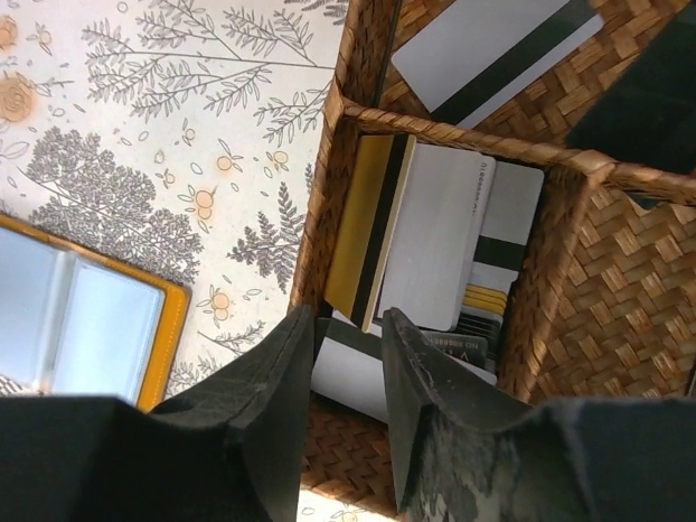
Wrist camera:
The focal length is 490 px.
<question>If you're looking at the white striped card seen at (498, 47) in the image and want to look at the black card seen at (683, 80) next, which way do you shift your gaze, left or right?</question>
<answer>right</answer>
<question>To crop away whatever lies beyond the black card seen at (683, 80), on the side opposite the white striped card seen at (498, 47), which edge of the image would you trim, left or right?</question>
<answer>right</answer>
